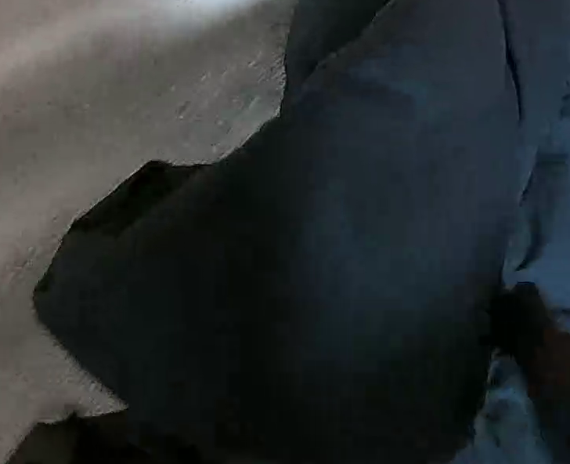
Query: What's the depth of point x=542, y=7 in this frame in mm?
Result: around 136 millimeters
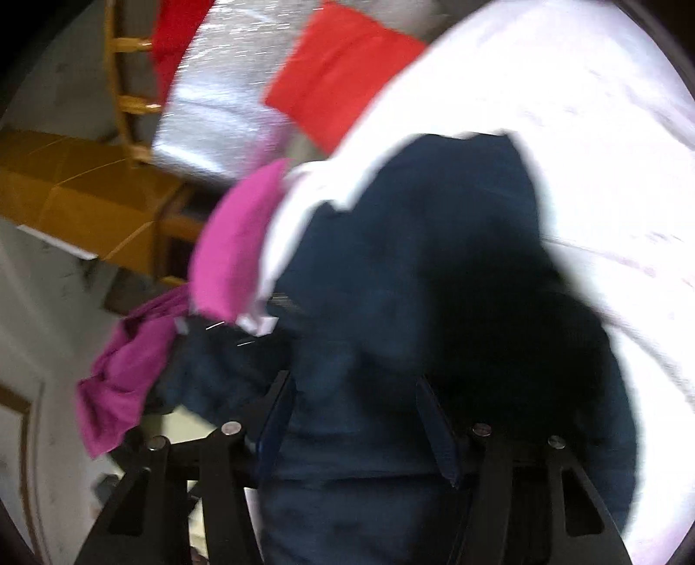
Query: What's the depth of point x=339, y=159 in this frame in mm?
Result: around 472 millimeters
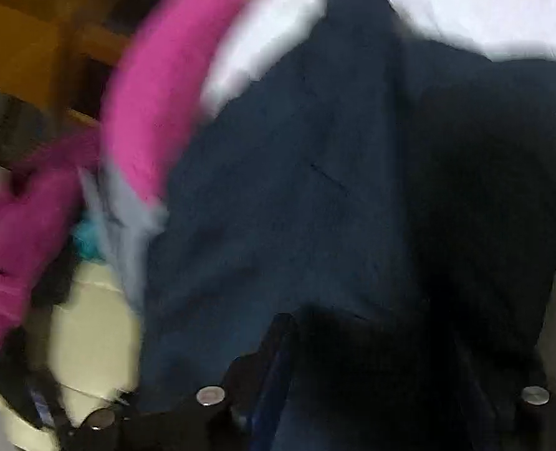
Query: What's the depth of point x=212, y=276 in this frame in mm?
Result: around 224 millimeters
